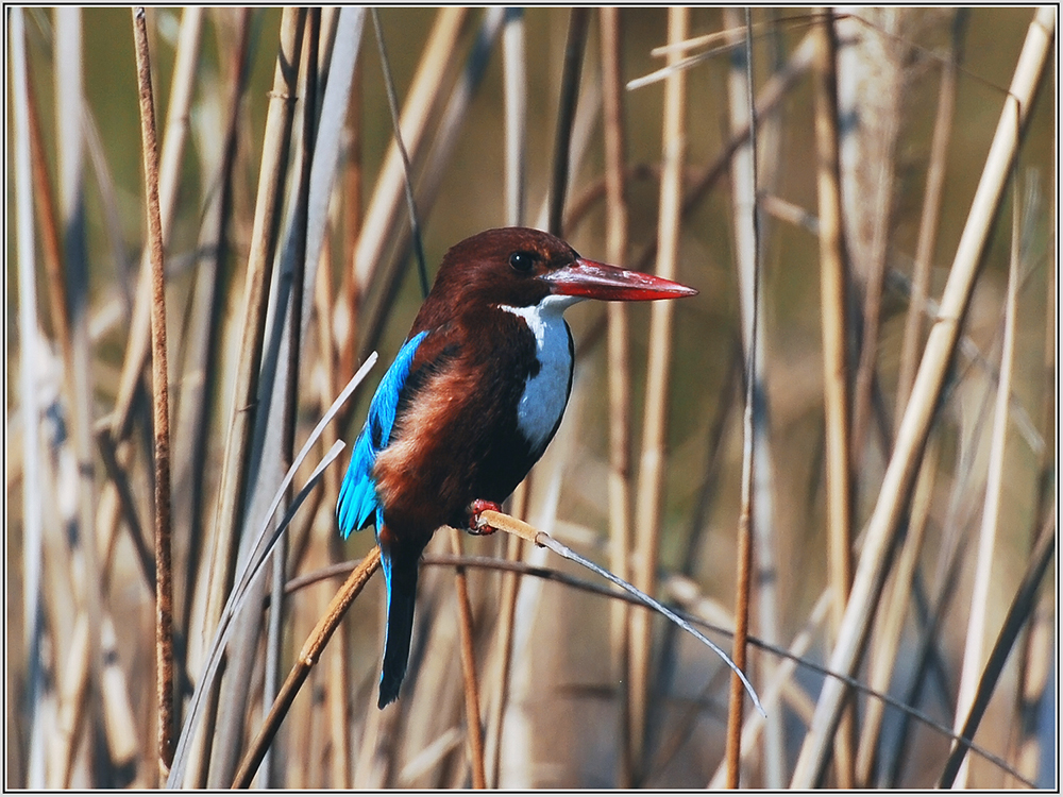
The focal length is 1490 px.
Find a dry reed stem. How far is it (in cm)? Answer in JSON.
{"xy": [831, 349], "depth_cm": 70.4}
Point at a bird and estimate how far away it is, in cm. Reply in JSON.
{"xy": [472, 402], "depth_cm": 58.8}
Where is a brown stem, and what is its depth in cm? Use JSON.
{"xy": [305, 664], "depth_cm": 55.0}
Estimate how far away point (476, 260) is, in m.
0.600
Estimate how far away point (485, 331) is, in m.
0.596
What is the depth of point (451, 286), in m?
0.602
